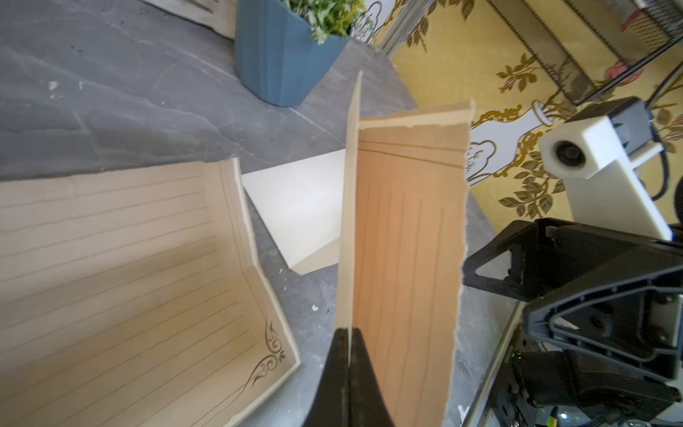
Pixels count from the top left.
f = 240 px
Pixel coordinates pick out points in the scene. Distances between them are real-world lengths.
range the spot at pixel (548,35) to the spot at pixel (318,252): 26.2in
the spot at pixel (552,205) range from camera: 22.3in
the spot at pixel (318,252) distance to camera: 10.8in
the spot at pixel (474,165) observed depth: 26.4in
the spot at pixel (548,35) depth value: 20.4in
